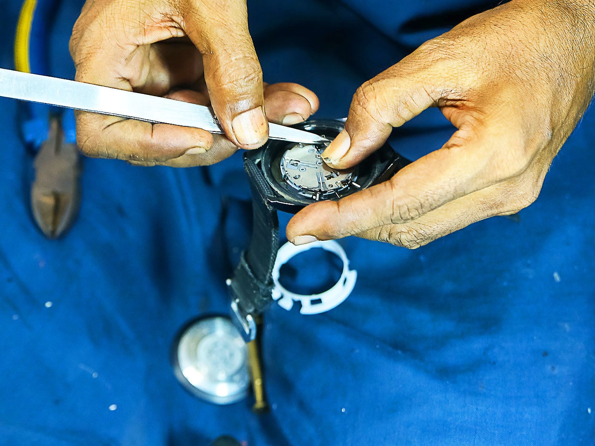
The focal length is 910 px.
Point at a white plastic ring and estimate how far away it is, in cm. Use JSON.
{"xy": [314, 297], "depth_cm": 34.7}
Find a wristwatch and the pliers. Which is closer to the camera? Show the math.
Wristwatch: at (292, 194), depth ≈ 30.6 cm
Pliers: at (46, 120), depth ≈ 39.1 cm
Depths: 30.6 < 39.1
Closer to the camera: wristwatch
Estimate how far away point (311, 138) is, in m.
0.318
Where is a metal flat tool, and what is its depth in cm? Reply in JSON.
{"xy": [113, 101], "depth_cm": 28.7}
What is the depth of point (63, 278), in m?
0.357
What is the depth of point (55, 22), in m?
0.423
